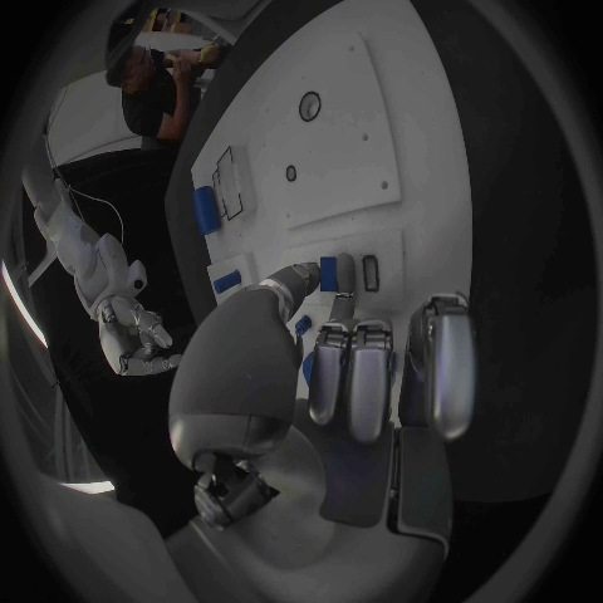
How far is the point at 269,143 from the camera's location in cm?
13.9

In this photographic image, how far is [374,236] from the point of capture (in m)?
0.116

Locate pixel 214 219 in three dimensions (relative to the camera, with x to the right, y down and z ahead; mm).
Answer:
(-138, -103, 230)

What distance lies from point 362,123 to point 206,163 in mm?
260

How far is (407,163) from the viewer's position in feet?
0.296

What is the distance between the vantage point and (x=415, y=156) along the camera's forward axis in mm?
85

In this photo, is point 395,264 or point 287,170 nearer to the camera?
point 395,264

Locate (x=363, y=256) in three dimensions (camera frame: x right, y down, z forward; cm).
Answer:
(4.7, -2.9, 12.6)

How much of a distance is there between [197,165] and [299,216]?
0.257 meters

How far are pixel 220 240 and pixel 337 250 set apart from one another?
215 millimetres

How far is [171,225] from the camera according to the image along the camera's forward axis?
464 mm

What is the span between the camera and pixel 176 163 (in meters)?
0.316

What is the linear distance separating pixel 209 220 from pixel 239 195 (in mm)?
89

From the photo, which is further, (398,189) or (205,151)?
(205,151)

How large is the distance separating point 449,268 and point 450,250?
0.034 feet

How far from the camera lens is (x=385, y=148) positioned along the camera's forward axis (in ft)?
0.294

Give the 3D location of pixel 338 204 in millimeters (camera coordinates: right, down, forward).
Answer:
(27, -62, 124)

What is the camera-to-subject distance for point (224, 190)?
0.193 metres

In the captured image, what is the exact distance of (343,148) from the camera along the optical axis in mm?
105

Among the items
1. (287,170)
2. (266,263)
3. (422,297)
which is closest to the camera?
(422,297)

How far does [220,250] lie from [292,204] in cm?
18.2

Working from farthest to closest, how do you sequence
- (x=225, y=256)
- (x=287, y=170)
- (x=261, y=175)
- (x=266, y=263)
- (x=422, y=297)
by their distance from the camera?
(x=225, y=256), (x=266, y=263), (x=261, y=175), (x=287, y=170), (x=422, y=297)

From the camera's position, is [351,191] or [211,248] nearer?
[351,191]
